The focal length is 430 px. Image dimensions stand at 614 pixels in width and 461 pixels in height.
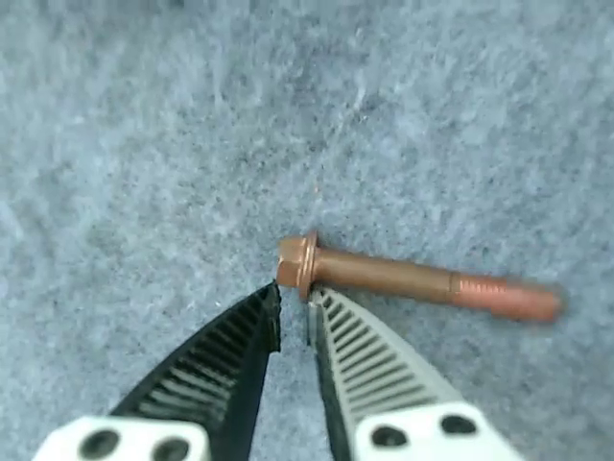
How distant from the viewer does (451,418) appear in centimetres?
7.8

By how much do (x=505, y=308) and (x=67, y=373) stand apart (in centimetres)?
14.1

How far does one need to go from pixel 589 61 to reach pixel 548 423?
9.8cm

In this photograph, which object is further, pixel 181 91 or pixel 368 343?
pixel 181 91

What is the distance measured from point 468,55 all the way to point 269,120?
53mm

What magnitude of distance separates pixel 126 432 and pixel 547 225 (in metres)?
0.11

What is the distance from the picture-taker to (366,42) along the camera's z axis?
110 mm

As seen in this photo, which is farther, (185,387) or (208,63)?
(208,63)

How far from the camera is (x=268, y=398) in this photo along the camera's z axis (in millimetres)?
137

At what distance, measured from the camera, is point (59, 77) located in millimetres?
126

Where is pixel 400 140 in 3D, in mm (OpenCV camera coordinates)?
(25, -24, 114)

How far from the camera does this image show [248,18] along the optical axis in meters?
0.11

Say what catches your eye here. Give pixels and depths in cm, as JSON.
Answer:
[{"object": "copper bolt", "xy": [413, 282], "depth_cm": 11.7}]

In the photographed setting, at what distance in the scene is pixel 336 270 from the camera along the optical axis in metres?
0.12

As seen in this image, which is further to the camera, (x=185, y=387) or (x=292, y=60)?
(x=292, y=60)

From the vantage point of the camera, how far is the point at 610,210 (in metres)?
0.11

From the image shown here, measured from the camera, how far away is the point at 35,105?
0.422 feet

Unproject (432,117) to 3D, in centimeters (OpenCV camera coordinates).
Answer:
(3.2, -2.9, 11.2)
